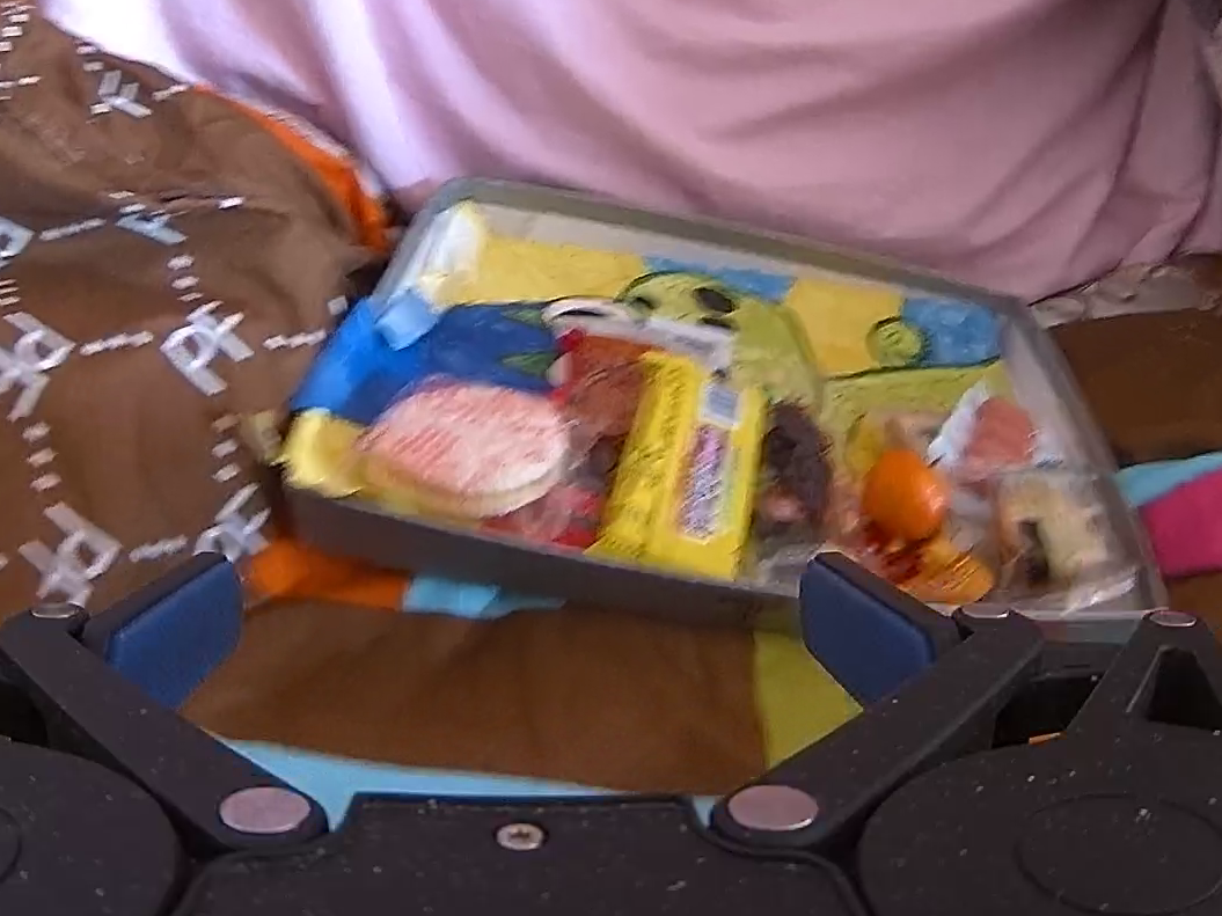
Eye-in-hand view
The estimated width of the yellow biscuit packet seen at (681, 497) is 0.052 m.
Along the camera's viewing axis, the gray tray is 0.301 m out.
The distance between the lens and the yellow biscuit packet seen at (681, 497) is 0.310 m.
